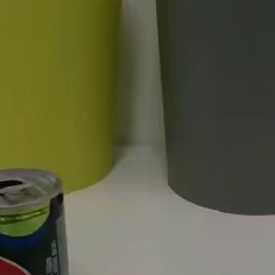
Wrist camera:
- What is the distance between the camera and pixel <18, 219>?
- 21.5 cm
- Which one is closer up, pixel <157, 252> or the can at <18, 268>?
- the can at <18, 268>
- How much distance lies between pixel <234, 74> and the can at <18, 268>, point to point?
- 24.2 cm
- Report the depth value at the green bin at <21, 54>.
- 40.9 cm
